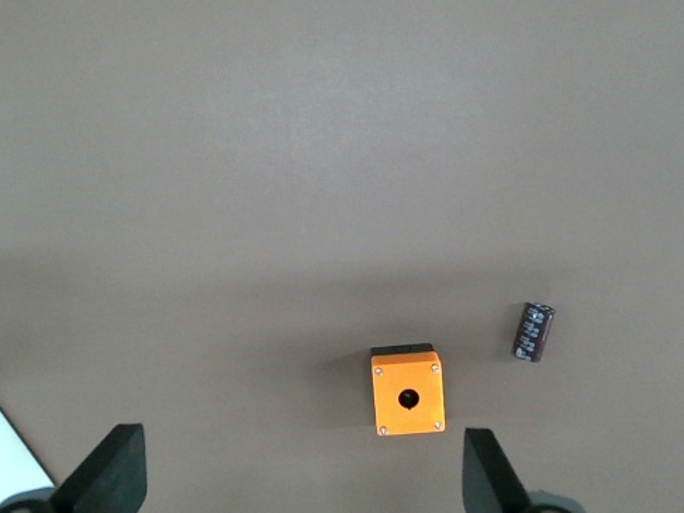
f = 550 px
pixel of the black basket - not in this picture
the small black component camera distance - 0.602 meters
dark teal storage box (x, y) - no dark teal storage box in this image
